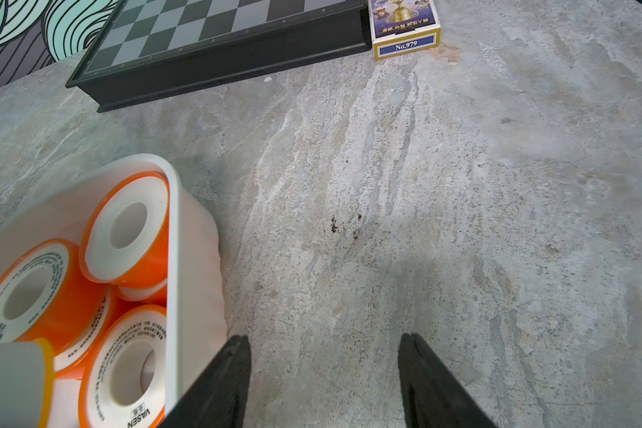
To close the sideways distance to the orange-rimmed sealing tape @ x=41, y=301, should the arm shift right or left as seen by the wrist camera?
Answer: Left.
After a quarter turn to the left, which edge would the orange-rimmed sealing tape be closer to, the bottom or top?
Answer: Bottom.
Which half, bottom or top, does the orange-rimmed white-faced spool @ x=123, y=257 occupy after the frame is given a three-quarter turn clockwise?
Answer: Bottom.
For someone standing behind the camera and looking the same way, is the orange-rimmed white-faced spool to their right or left?
Answer: Left.
